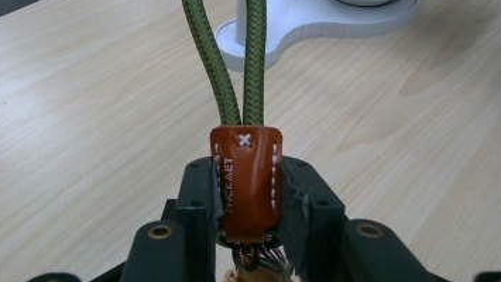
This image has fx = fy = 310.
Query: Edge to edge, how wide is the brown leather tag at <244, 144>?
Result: 0.7 inches
